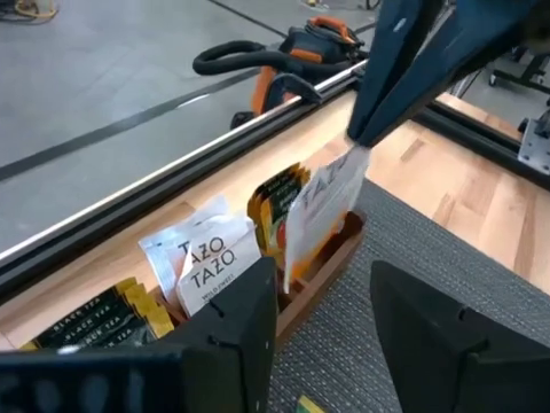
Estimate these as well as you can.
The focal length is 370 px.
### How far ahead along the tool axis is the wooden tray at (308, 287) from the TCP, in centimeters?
13.3

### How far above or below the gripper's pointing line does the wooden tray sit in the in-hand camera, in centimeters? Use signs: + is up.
-8.6

